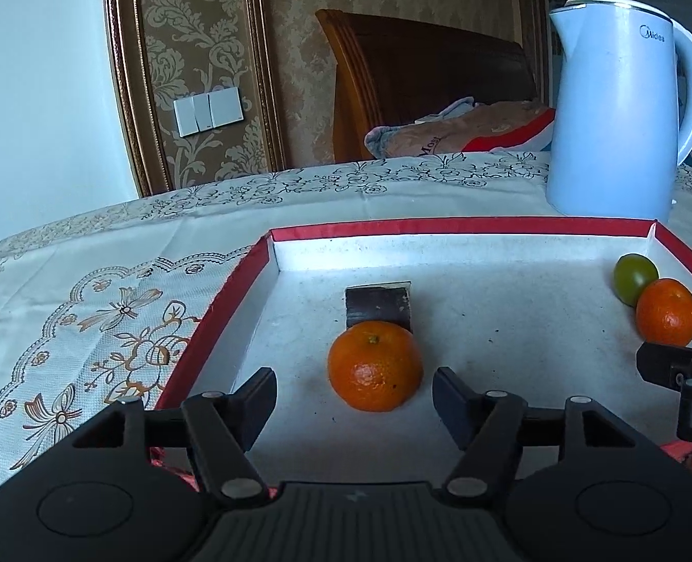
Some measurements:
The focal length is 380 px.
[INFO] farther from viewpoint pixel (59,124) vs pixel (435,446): pixel (59,124)
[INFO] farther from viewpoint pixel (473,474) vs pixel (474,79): pixel (474,79)
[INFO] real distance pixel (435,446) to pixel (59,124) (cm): 89
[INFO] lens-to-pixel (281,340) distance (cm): 22
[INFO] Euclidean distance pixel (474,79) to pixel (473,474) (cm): 182
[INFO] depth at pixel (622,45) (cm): 23
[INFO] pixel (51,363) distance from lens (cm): 22
